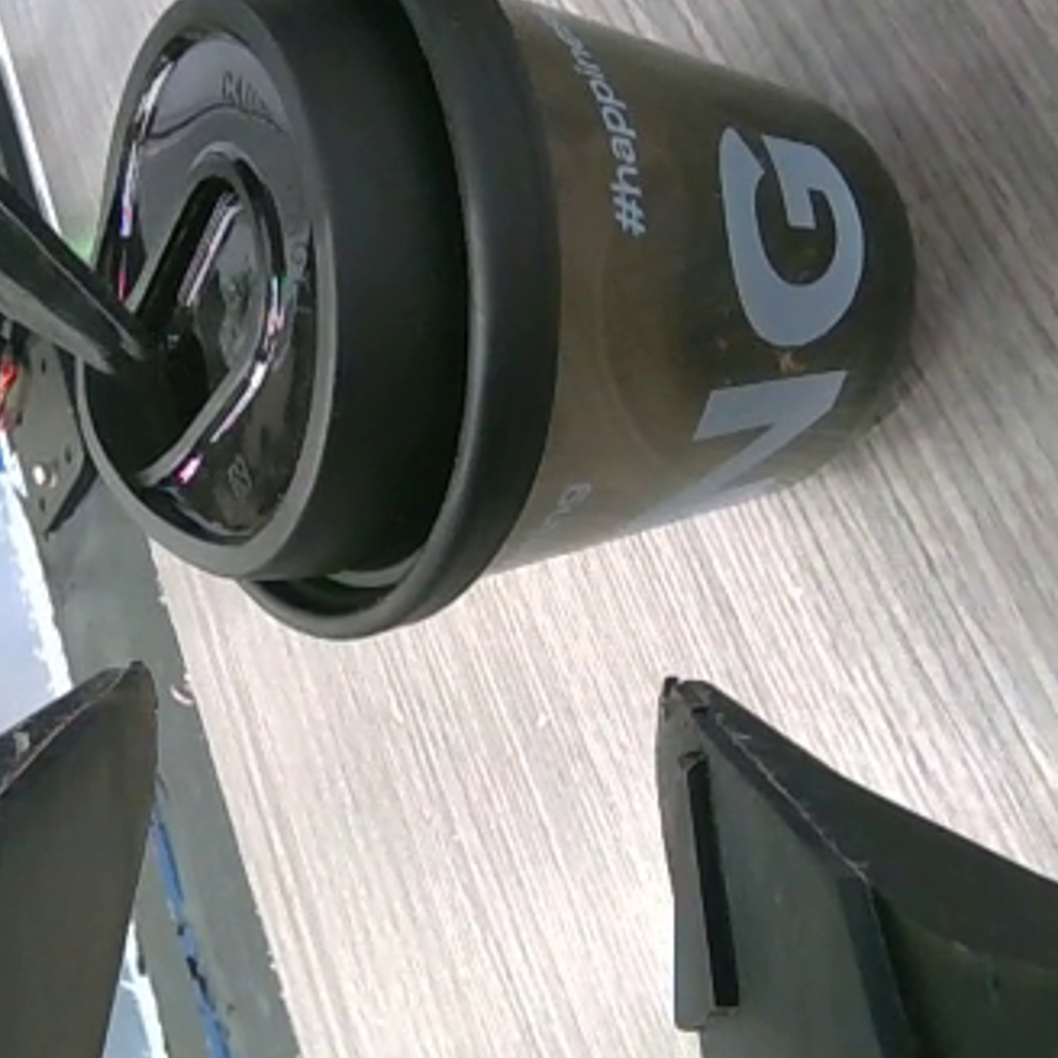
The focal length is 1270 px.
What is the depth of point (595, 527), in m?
0.159
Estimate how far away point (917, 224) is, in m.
0.192
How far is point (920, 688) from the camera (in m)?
0.200
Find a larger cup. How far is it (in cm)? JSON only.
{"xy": [514, 282], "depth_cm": 12.5}
